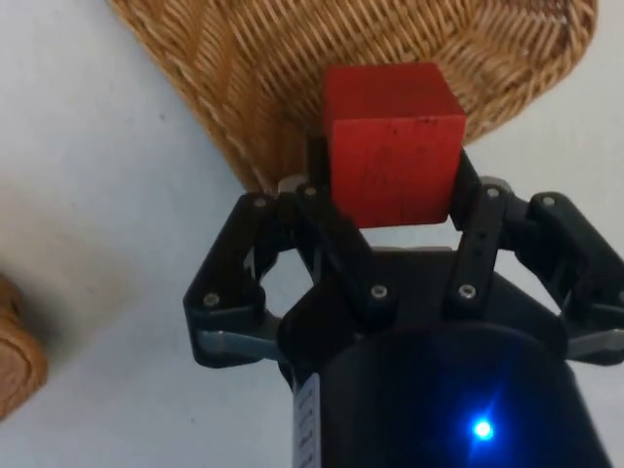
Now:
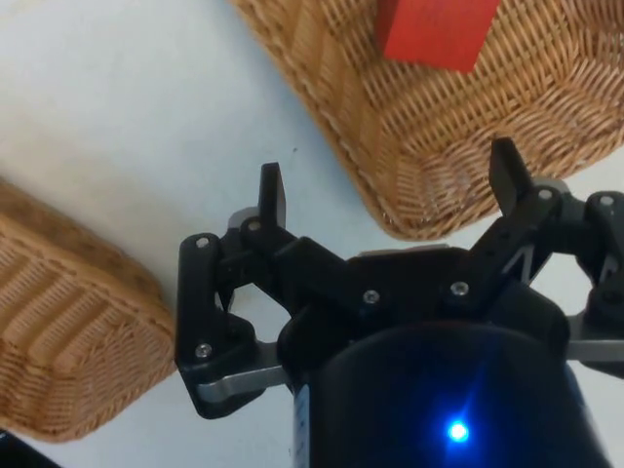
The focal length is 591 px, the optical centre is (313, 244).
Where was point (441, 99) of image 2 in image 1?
[326, 52]
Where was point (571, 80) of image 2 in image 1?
[475, 27]
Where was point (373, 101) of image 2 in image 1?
[247, 53]
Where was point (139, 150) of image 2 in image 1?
out of view
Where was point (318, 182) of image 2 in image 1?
[194, 158]
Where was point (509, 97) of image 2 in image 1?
[405, 50]
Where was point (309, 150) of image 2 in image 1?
[178, 118]
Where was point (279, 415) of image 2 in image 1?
[181, 430]
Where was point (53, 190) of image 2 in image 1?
out of view
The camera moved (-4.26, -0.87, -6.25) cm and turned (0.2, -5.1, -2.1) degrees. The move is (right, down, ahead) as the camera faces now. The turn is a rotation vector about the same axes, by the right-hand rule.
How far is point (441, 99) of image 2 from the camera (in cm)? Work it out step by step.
Same point in image 1: (326, 52)
Lens distortion: small
With the camera's turn undone = (326, 52) rotated by (-0.2, 5.1, 2.1) degrees = (386, 55)
Parallax in x = 386 - 441 = -55 px
Pixels from centre = 386 - 313 = 73 px
Depth = (focal length × move right - pixels from centre × move ahead) / parallax = (591 × (-4.26) - 73 × (-6.25)) / (-55) = (-2517.66 - (-456.25)) / (-55) = -2061.41 / (-55) = 37.5 cm
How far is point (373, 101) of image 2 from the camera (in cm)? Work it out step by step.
Same point in image 1: (247, 53)
Lens distortion: small
With the camera's turn undone = (247, 53) rotated by (-0.2, 5.1, 2.1) degrees = (307, 55)
Parallax in x = 307 - 373 = -66 px
Pixels from centre = 307 - 313 = -6 px
Depth = (focal length × move right - pixels from centre × move ahead) / parallax = (591 × (-4.26) - (-6) × (-6.25)) / (-66) = (-2517.66 - 37.5) / (-66) = -2555.16 / (-66) = 38.7 cm
